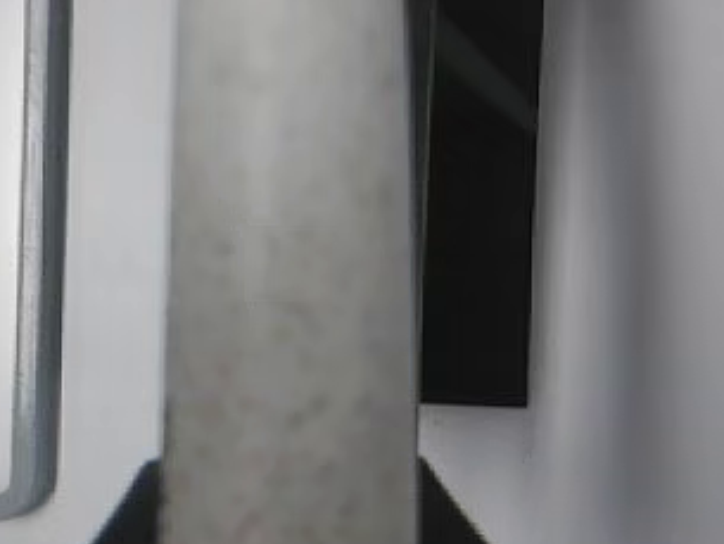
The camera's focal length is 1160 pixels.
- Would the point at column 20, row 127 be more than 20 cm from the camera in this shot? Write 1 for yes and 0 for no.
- 1
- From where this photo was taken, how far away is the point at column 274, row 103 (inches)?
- 3.2 in
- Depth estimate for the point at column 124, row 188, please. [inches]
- 13.2 in
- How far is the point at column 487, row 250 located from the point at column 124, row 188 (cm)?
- 10.6 cm
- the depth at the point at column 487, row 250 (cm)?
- 32.6 cm
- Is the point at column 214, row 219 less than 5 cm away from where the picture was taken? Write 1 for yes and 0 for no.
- 0
